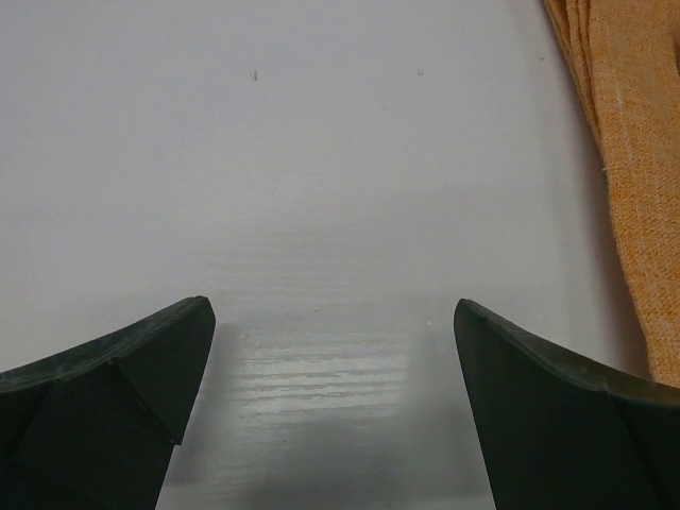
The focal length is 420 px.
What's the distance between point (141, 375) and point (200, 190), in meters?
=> About 0.115 meters.
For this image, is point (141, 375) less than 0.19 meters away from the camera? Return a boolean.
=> True
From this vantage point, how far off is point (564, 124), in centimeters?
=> About 22.2 centimeters.
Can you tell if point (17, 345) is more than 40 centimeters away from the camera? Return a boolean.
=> False
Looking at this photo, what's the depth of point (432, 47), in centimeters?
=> About 23.9 centimeters.
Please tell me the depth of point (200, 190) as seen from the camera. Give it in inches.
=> About 7.7 inches.
